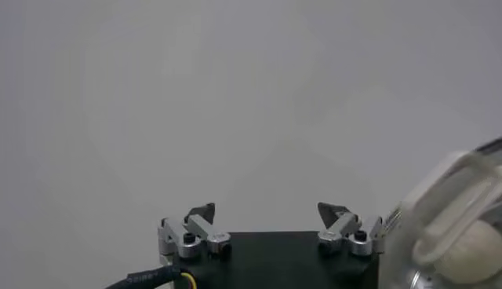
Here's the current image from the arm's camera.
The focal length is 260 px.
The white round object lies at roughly twenty-seven centimetres from the camera.
